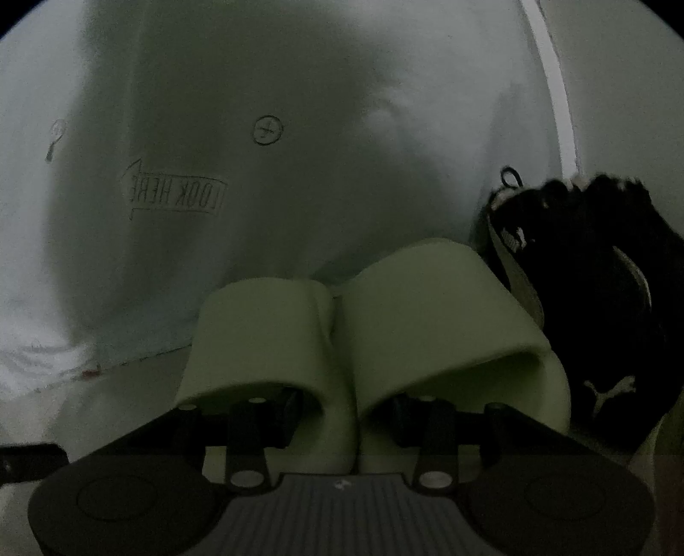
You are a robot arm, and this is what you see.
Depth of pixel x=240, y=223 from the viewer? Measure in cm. Pixel x=240, y=223 sits about 26.7 cm away.
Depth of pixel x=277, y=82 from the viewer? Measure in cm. Pixel x=277, y=82 sits about 20.5 cm away.
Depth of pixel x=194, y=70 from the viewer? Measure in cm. Pixel x=194, y=70 sits about 19.2 cm away.
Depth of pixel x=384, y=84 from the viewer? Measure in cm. Pixel x=384, y=84 sits about 21.0 cm away.
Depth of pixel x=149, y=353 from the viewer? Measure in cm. Pixel x=149, y=353 sits about 34.0 cm away.
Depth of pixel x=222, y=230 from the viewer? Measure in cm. Pixel x=222, y=230 sits about 26.9 cm away.
